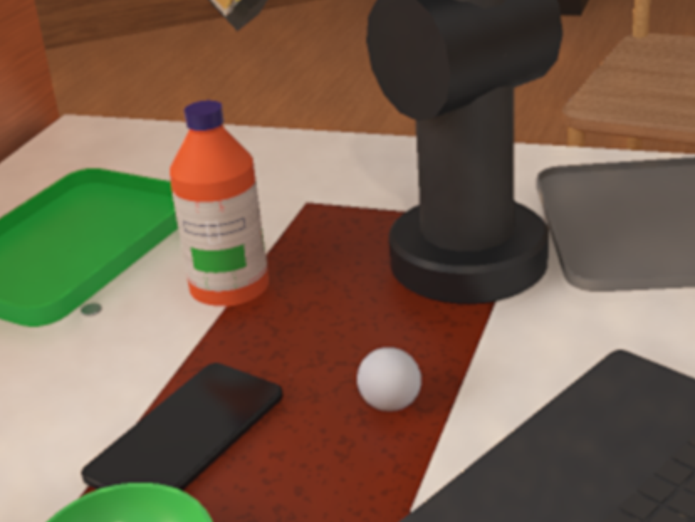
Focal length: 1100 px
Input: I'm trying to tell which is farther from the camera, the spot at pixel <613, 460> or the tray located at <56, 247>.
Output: tray located at <56, 247>
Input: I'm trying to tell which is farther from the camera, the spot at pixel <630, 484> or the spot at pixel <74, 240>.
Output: spot at pixel <74, 240>
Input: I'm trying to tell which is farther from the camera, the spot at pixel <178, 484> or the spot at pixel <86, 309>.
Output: spot at pixel <86, 309>
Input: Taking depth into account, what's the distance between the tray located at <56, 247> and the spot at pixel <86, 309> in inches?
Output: 4.8
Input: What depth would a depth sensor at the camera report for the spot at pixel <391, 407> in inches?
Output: 29.5
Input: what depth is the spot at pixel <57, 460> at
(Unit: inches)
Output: 29.2
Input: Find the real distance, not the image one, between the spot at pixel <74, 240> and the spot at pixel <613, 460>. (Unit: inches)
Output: 21.2
